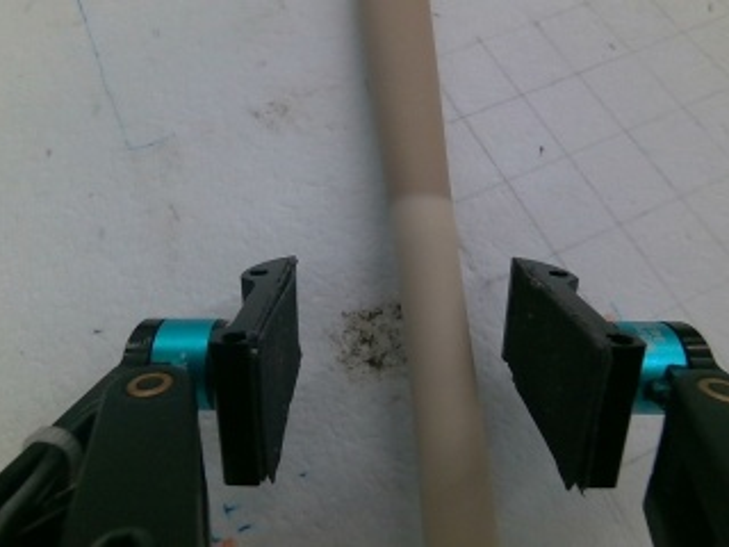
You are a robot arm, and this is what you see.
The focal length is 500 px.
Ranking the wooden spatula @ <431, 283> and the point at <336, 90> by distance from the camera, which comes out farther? The point at <336, 90> is more distant.
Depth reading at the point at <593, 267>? It's roughly 12.4cm from the lens.
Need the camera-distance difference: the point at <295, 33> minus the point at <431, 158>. 2.2cm more distance.
